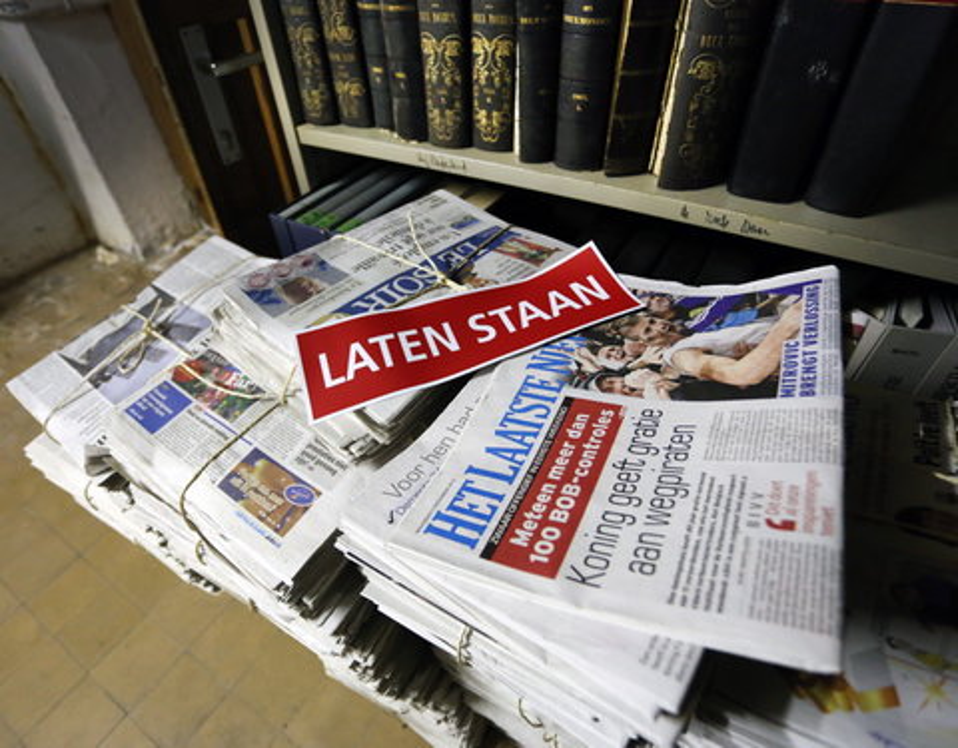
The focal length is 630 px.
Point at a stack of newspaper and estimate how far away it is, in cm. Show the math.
Pixel: (374, 286)
Edge pixels: (238, 366), (525, 230)
Apparent size = √((525 − 238)² + (366 − 230)²) = 318 px
Physical size ≈ 32.7 cm
Depth = focal length × physical size ÷ apparent size = 630 × 32.7 ÷ 318 = 64.8 cm
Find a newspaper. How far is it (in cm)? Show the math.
Pixel: (663, 471)
Edge pixels: (392, 543), (839, 431)
Apparent size = √((839 − 392)² + (543 − 431)²) = 461 px
Physical size ≈ 33.4 cm
Depth = focal length × physical size ÷ apparent size = 630 × 33.4 ÷ 461 = 45.6 cm
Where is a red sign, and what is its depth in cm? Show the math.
Pixel: (456, 334)
Edge pixels: (304, 377), (623, 286)
Apparent size = √((623 − 304)² + (377 − 286)²) = 332 px
Physical size ≈ 30.9 cm
Depth = focal length × physical size ÷ apparent size = 630 × 30.9 ÷ 332 = 58.6 cm
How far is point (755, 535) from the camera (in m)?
0.400
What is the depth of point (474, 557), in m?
0.438
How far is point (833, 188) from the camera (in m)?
0.570
